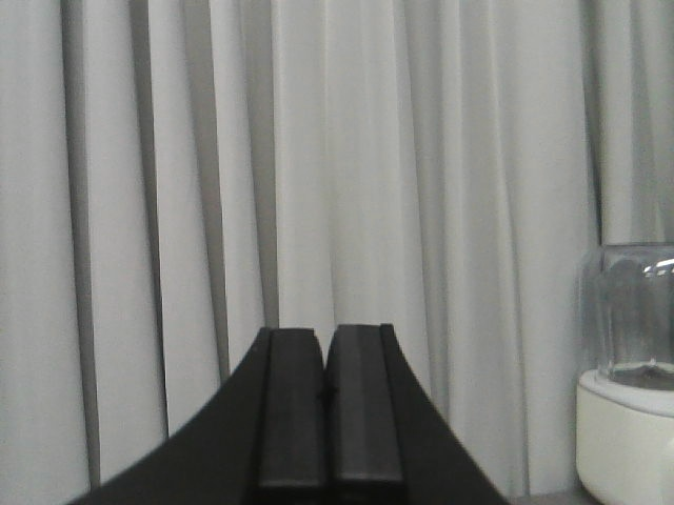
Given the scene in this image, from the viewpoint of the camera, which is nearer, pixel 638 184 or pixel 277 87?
pixel 277 87

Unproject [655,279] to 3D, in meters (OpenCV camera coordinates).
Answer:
(0.422, 0.060, 0.670)

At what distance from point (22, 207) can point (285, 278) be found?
1.167ft

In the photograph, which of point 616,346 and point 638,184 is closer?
point 616,346

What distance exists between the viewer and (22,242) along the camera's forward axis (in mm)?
688

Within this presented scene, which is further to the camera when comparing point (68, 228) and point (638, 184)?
point (638, 184)

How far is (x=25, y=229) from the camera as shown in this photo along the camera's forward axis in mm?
688

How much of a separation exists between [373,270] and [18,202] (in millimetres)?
487

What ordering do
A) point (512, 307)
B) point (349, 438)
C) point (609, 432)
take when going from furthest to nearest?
point (512, 307), point (609, 432), point (349, 438)

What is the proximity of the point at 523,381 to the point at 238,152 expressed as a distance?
1.766ft

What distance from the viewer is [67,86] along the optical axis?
71.7cm

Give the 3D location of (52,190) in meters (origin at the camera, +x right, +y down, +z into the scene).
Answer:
(-0.359, -0.054, 0.693)

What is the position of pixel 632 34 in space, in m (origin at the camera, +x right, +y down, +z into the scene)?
(0.475, -0.306, 0.809)

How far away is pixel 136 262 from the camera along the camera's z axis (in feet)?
2.320

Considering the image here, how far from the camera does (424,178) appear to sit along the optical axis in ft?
2.567

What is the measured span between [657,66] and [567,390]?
52.2 centimetres

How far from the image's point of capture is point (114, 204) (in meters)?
0.701

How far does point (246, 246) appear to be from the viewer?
719 mm

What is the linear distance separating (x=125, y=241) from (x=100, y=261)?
0.042 m

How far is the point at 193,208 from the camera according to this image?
2.356 feet

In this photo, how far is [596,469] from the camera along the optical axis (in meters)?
0.693

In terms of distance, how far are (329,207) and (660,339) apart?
0.473 metres

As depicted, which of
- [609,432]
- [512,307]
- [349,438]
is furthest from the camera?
[512,307]
